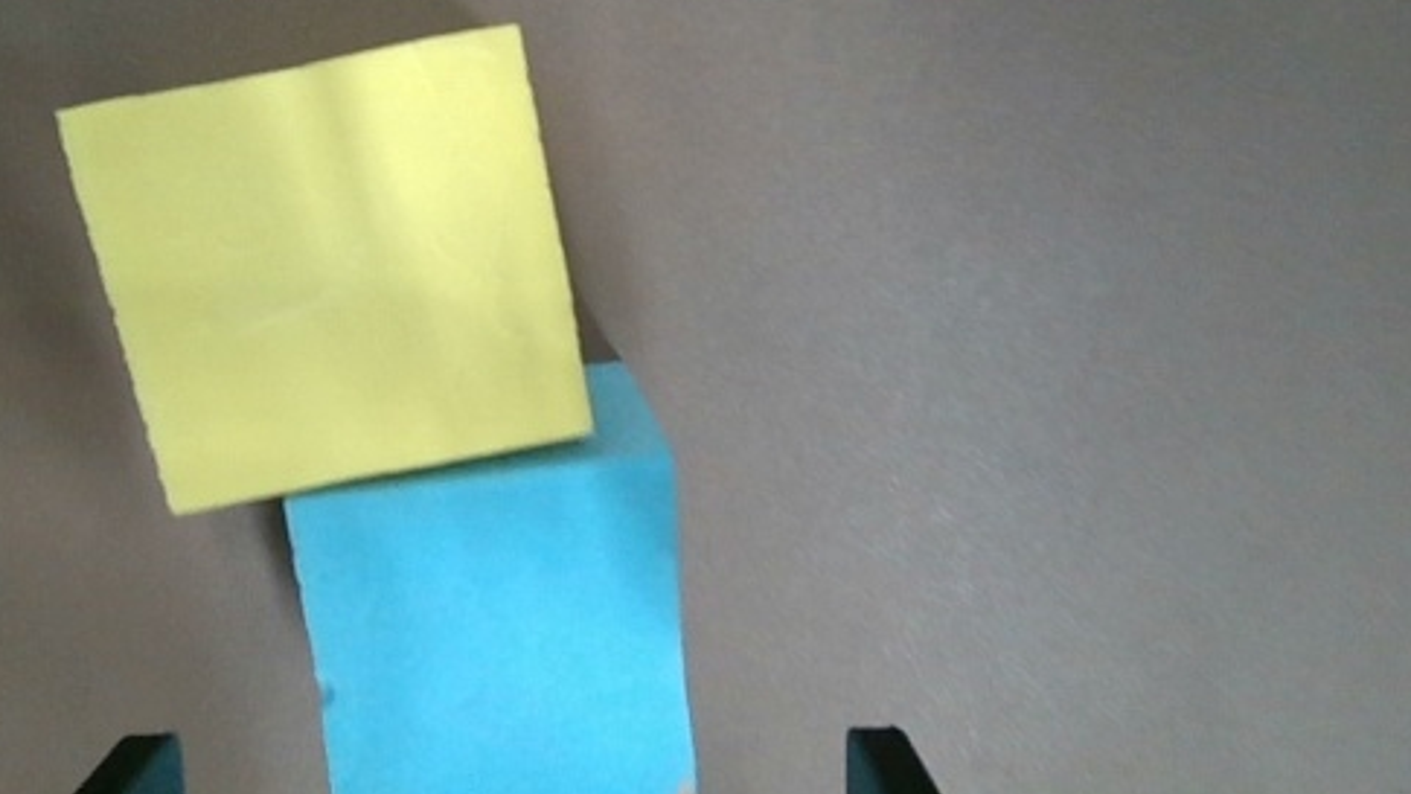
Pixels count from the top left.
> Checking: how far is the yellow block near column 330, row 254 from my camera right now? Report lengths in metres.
0.157 m.
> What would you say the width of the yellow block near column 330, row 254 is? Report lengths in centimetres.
6.3 cm.
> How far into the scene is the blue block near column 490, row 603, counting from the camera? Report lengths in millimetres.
174 mm.
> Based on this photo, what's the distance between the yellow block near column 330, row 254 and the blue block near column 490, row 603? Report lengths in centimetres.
5.9 cm.
